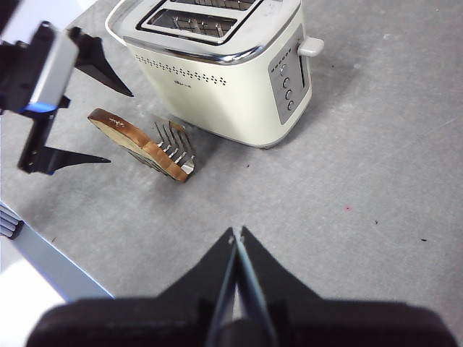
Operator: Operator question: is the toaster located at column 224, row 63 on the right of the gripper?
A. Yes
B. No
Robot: B
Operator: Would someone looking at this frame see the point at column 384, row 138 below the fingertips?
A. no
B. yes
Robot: A
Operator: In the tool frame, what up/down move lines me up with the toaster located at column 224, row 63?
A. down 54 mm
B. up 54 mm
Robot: B
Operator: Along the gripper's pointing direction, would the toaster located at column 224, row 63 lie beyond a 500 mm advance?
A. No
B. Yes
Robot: A
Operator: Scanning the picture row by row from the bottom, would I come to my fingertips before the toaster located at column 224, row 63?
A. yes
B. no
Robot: A
